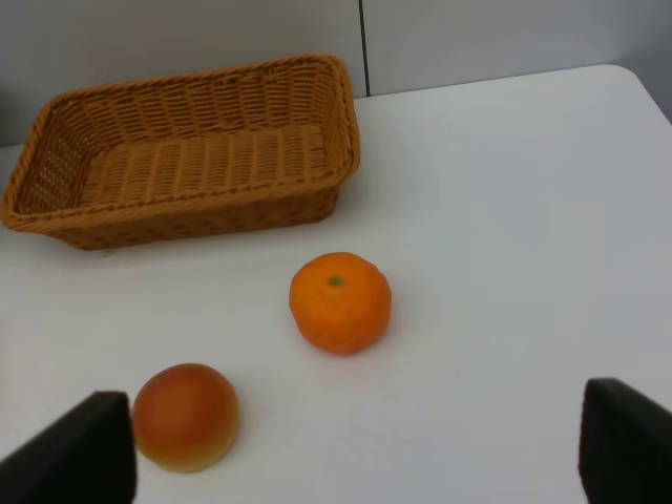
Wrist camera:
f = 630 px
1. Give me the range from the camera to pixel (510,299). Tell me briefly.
Measured from the camera, pixel (510,299) is 0.473 m away.
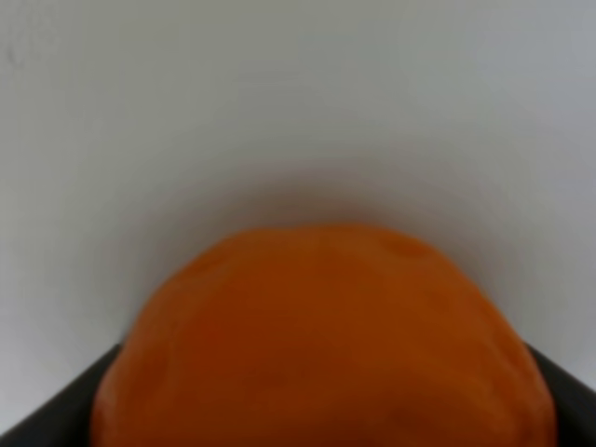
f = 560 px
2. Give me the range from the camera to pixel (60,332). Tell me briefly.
Measured from the camera, pixel (60,332) is 0.126 m away.
